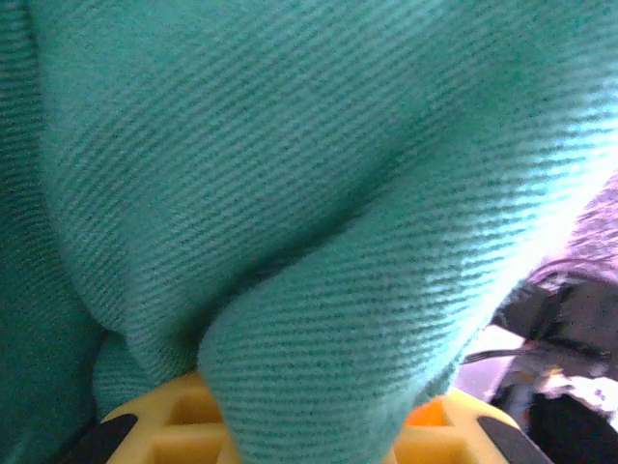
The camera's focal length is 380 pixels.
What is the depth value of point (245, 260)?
0.063 m
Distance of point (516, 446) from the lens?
0.055 m
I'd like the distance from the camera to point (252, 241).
0.060 m
